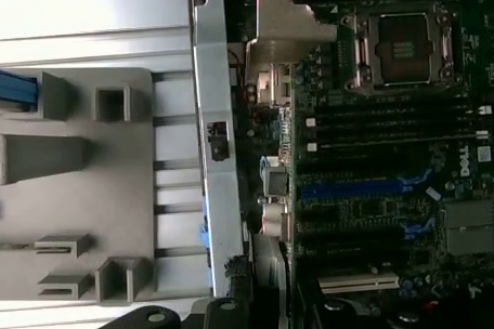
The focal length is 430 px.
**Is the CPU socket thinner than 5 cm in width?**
no

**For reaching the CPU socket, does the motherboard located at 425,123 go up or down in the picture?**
up

